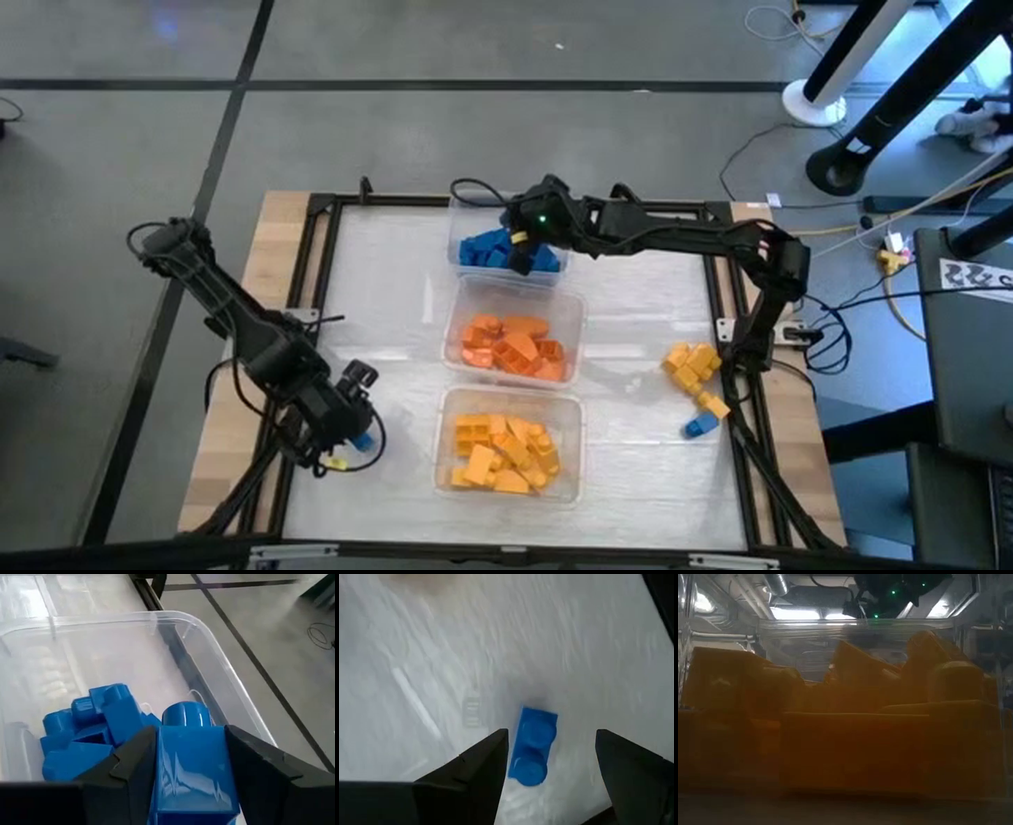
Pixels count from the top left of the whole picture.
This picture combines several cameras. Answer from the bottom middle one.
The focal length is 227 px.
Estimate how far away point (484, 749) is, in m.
0.081
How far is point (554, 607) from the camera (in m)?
0.228
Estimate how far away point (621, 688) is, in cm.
24.0
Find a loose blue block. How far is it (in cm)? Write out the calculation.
Pixel: (532, 745)
Endpoints: (525, 786), (541, 710)
Size in the image = √((541 − 525)² + (786 − 710)²) = 78 px
Actual size ≈ 6.4 cm
Depth = focal length × actual size / size in the image = 227 × 6.4 / 78 = 18.6 cm
